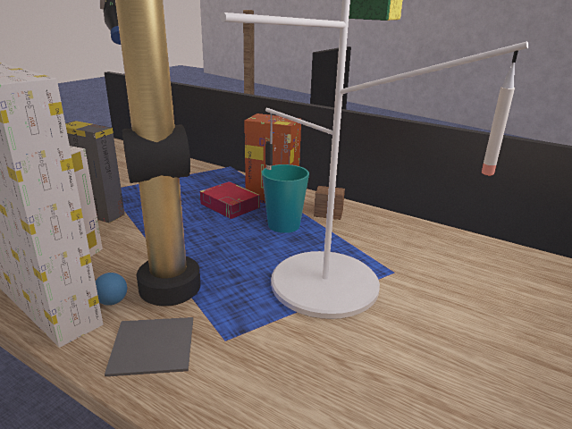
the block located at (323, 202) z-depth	84.4cm
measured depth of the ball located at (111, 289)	58.4cm
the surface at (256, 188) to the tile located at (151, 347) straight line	43.5cm
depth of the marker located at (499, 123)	43.7cm
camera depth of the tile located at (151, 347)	53.2cm
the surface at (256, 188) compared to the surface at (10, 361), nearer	The surface at (256, 188)
